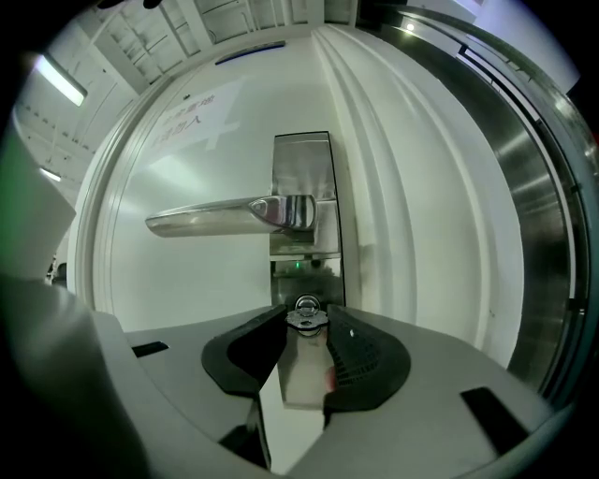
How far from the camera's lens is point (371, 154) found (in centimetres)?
11.0

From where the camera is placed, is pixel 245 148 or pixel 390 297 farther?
pixel 245 148

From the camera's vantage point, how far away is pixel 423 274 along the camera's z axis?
3.21 inches

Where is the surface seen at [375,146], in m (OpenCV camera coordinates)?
(0.069, -0.084, 0.108)

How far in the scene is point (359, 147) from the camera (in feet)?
0.379

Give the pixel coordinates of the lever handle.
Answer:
[225,215]

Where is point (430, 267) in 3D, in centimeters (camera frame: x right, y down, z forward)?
(9.3, 2.1, 8.0)

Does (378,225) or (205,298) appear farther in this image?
(205,298)

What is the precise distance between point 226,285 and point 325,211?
126 millimetres

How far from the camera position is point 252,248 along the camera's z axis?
0.455ft

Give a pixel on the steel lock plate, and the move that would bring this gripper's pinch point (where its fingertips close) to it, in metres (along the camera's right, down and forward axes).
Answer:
[302,168], offset (0.008, -0.126, 0.035)

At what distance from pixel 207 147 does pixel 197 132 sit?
2.75 inches

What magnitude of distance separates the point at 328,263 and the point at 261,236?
0.072 meters

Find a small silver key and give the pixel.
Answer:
(306, 312)

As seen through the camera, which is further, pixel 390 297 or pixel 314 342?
pixel 314 342

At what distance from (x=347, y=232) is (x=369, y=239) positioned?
20 millimetres

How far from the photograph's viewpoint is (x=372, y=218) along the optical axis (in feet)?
0.346

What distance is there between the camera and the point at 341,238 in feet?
0.399

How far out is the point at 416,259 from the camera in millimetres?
86

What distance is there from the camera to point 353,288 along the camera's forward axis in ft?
0.377
